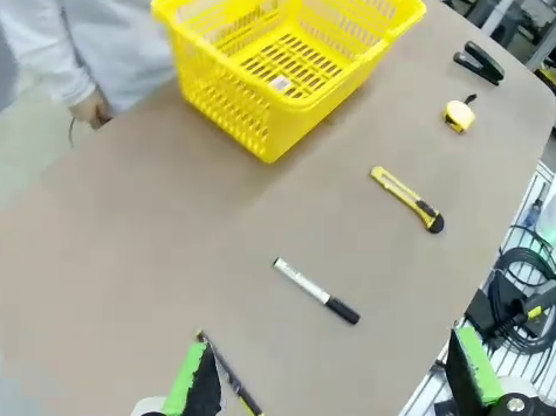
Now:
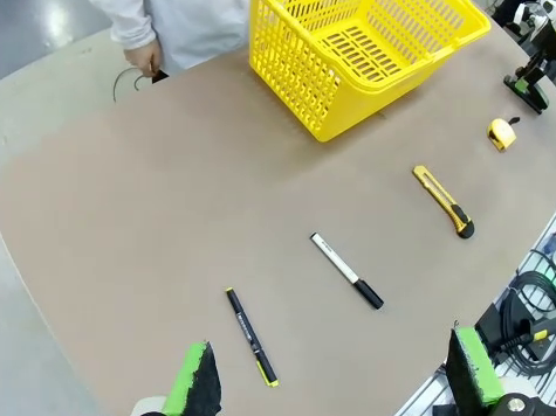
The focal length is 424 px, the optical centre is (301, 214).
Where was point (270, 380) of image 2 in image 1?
[256, 413]
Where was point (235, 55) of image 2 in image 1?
[170, 88]
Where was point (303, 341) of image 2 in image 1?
[283, 372]
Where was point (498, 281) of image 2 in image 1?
[477, 270]
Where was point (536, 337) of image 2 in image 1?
[531, 315]
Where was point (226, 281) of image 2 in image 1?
[194, 325]
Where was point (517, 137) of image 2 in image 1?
[476, 115]
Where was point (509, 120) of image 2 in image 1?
[465, 100]
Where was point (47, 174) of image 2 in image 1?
[3, 248]
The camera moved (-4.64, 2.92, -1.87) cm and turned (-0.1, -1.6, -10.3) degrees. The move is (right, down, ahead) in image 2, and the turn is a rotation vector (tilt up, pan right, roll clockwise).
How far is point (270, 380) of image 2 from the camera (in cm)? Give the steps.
In image 1: (256, 413)
Lens distortion: too large to triangulate
Depth by eye ≈ 49.0 cm
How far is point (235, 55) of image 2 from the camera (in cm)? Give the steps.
In image 1: (170, 88)
Lens distortion: too large to triangulate
Depth by eye ≈ 67.1 cm
